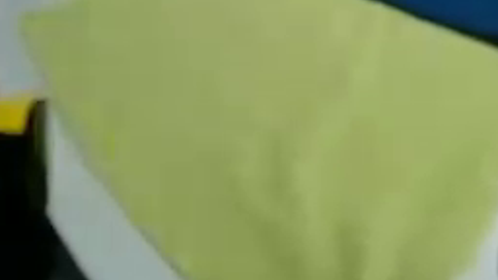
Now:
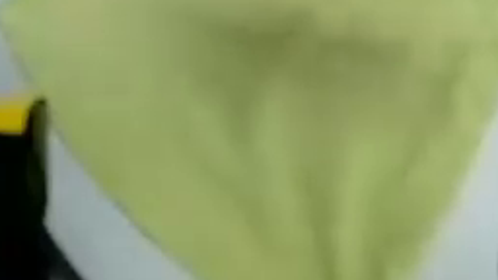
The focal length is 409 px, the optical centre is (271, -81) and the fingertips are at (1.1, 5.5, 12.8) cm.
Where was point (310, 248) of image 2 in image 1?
out of view
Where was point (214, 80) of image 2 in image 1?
[244, 118]
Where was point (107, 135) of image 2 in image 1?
[133, 160]
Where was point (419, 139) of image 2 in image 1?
[444, 195]
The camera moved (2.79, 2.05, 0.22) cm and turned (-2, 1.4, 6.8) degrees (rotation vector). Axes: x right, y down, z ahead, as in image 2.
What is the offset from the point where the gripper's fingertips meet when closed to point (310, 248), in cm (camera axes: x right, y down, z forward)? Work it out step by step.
Match in image 1: out of view, so can't triangulate
Estimated depth ≈ 13.6 cm
Right of the camera ≈ 1.7 cm
Down from the camera ≈ 14.4 cm
From the fingertips = (right, down, depth) − fingertips = (1.7, 14.4, 13.6) − (1.1, 5.5, 12.8) = (0.6, 8.9, 0.8) cm
Is that point where the fingertips would close? no
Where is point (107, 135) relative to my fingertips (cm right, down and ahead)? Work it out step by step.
Match in image 1: (133, 160)
Lens distortion: too large to triangulate
Estimated depth ≈ 20.1 cm
Right of the camera ≈ -9.6 cm
Down from the camera ≈ 12.6 cm
From the fingertips = (right, down, depth) − fingertips = (-9.6, 12.6, 20.1) − (1.1, 5.5, 12.8) = (-10.7, 7.1, 7.3) cm
Is that point where the fingertips would close? no
